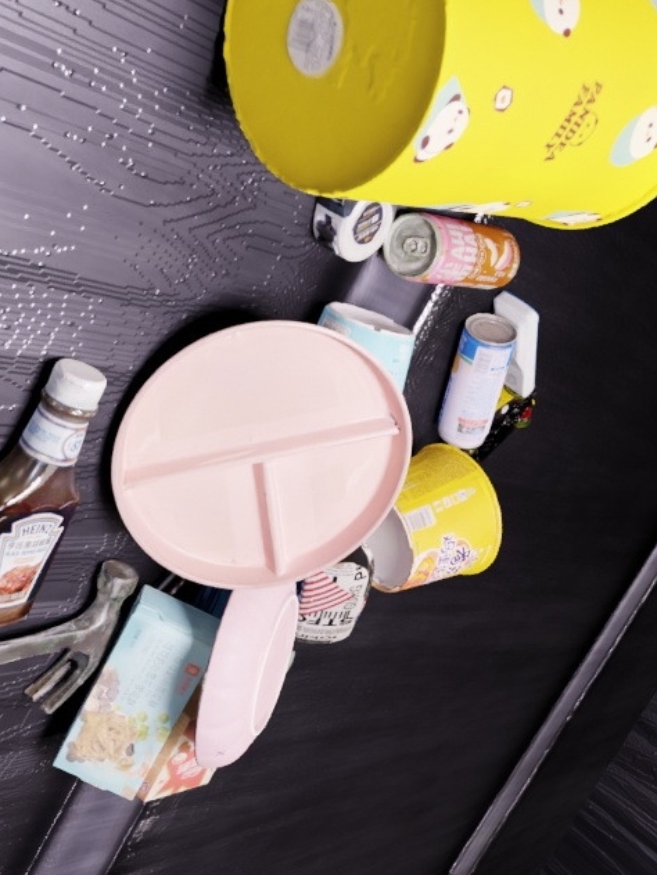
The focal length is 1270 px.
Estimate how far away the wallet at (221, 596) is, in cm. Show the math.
Opposite edges: (191, 601), (297, 598)
Physical size parallel to the image plane: about 9.8 cm
Size in pixels = sqrt((297 - 191)^2 + (601 - 598)^2) = 106 px
Distance = focal length * physical size / size in pixels = 1270 * 9.8 / 106 = 117.4 cm
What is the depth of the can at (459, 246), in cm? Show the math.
Opposite edges: (383, 244), (519, 265)
Physical size parallel to the image plane: about 12.0 cm
Size in pixels = sqrt((519 - 383)^2 + (265 - 244)^2) = 138 px
Distance = focal length * physical size / size in pixels = 1270 * 12.0 / 138 = 110.4 cm
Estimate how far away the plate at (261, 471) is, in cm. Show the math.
Opposite edges: (112, 451), (411, 451)
Physical size parallel to the image plane: about 22.7 cm
Size in pixels = 411 - 112 = 299 px
Distance = focal length * physical size / size in pixels = 1270 * 22.7 / 299 = 96.4 cm
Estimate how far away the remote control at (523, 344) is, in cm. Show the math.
Opposite edges: (508, 291), (525, 397)
Physical size parallel to the image plane: about 11.0 cm
Size in pixels = sqrt((525 - 508)^2 + (397 - 291)^2) = 107 px
Distance = focal length * physical size / size in pixels = 1270 * 11.0 / 107 = 130.6 cm
